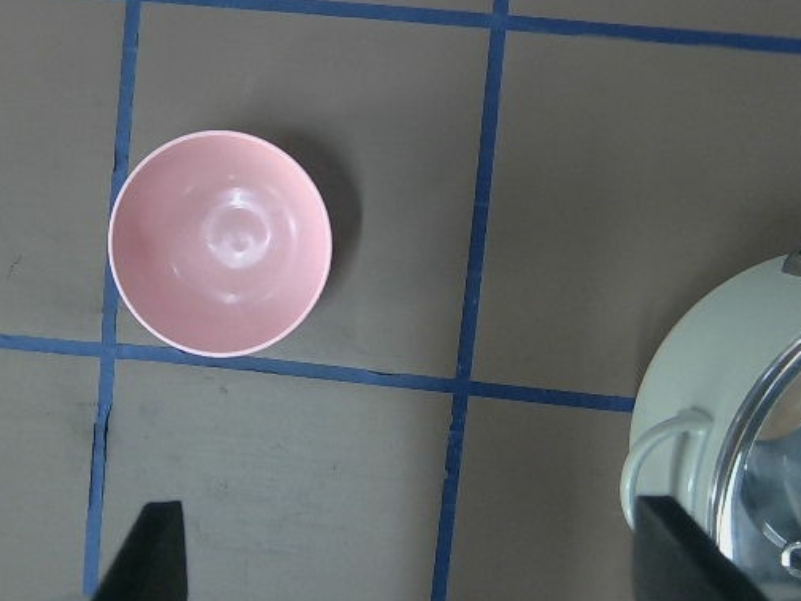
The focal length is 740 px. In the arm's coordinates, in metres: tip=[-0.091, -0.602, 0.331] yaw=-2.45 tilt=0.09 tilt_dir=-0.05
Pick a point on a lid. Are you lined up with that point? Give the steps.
Lid: pixel (781, 488)
Going straight down, the gripper lands at: (400, 318)
Offset right in the image ≈ 0.225 m
Offset up in the image ≈ -0.099 m
Image right, in the arm's axes = (cos(yaw), sin(yaw)) = (cos(-2.45), sin(-2.45)) = (-0.770, -0.638)
Image up, in the arm's axes = (-sin(yaw), cos(yaw)) = (0.638, -0.770)
Move = offset right × image right + offset up × image up = 0.225 × (-0.770, -0.638) + (-0.099) × (0.638, -0.770) = (-0.236, -0.067) m
New position = tip + move = (-0.091, -0.602) + (-0.236, -0.067) = (-0.327, -0.669) m
Length of the move = √((-0.236)² + (-0.067)²) = 0.245 m
Lined up (within 0.02 m)? 0.245 ≥ 0.02, so no
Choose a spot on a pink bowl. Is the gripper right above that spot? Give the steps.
Pink bowl: pixel (220, 229)
Going straight down, the gripper lands at: (400, 318)
Offset right in the image ≈ -0.117 m
Offset up in the image ≈ 0.059 m
Image right, in the arm's axes = (cos(yaw), sin(yaw)) = (cos(-2.45), sin(-2.45)) = (-0.770, -0.638)
Image up, in the arm's axes = (-sin(yaw), cos(yaw)) = (0.638, -0.770)
Move = offset right × image right + offset up × image up = -0.117 × (-0.770, -0.638) + 0.059 × (0.638, -0.770) = (0.128, 0.029) m
New position = tip + move = (-0.091, -0.602) + (0.128, 0.029) = (0.037, -0.573) m
Length of the move = √(0.128² + 0.029²) = 0.131 m
Lined up (within 0.02 m)? 0.131 ≥ 0.02, so no
